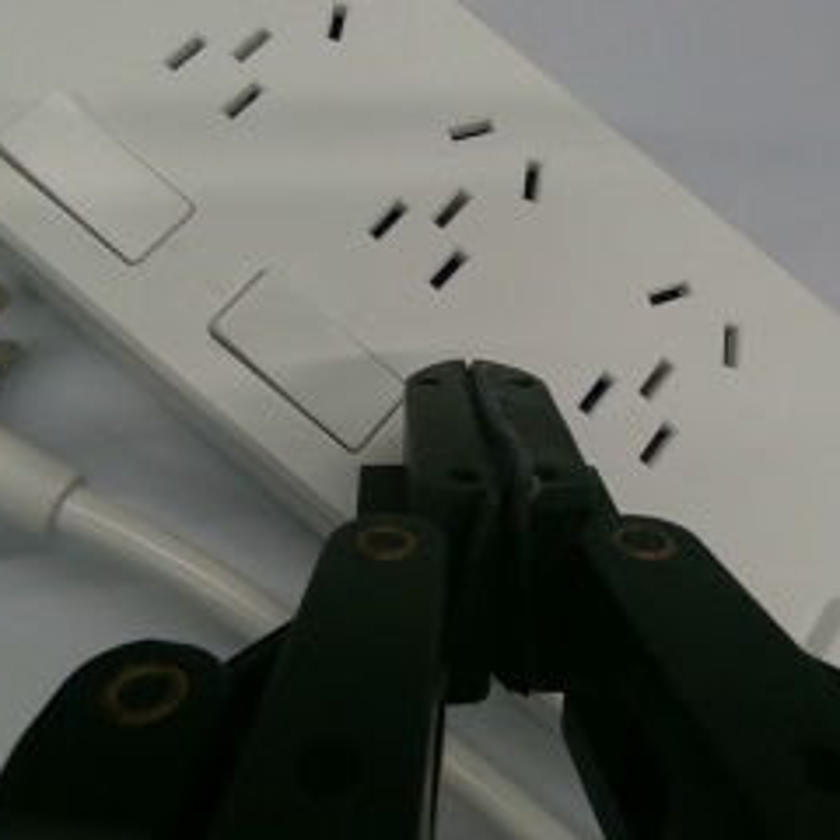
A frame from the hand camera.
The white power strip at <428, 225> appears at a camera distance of 12 cm.
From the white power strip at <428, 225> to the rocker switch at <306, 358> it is 3 cm.
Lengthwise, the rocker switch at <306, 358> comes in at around 3 cm.
